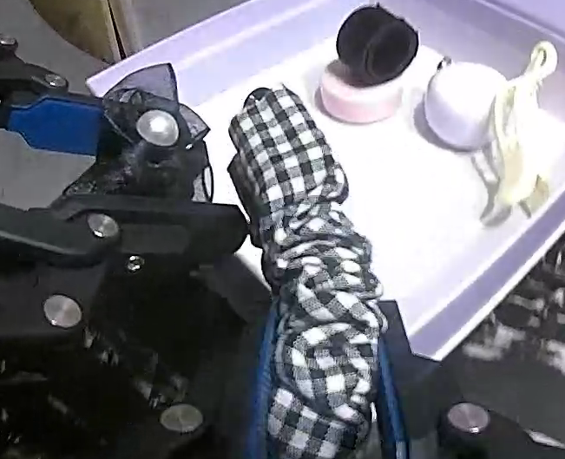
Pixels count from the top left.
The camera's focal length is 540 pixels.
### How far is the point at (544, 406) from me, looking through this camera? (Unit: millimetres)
Close to 196 millimetres.

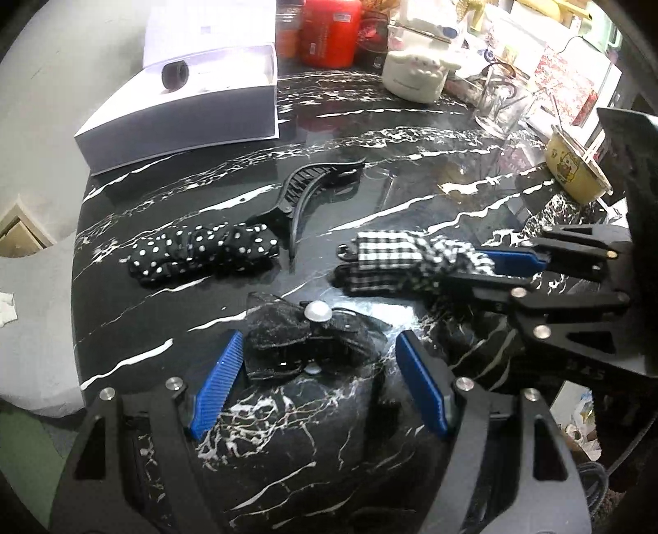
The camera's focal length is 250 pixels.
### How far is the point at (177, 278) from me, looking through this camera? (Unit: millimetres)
Close to 142 millimetres.

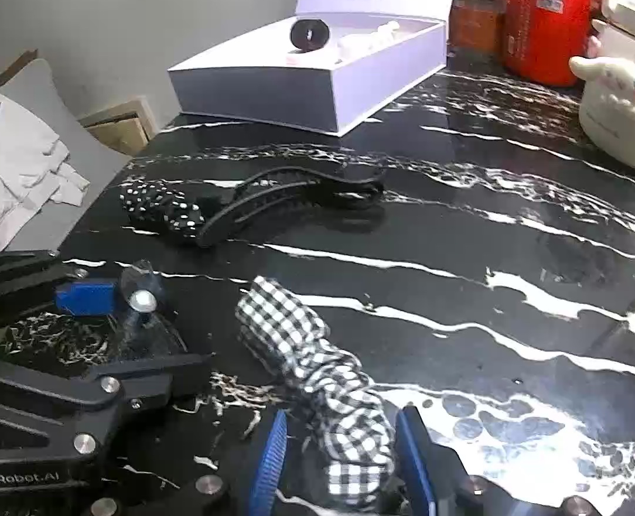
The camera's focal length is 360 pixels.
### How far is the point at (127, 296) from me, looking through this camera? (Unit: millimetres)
Close to 146 millimetres.

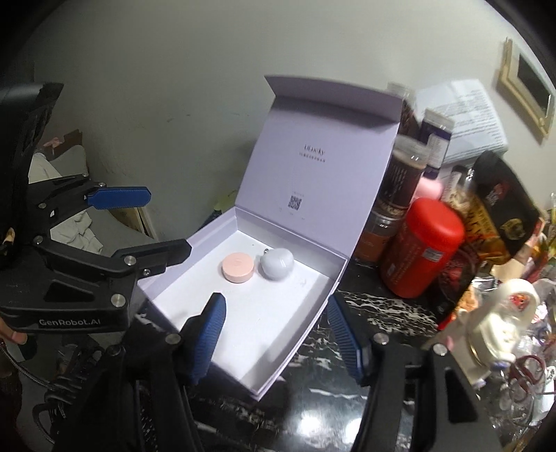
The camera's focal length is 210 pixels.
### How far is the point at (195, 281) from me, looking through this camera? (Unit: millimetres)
Close to 326 millimetres.

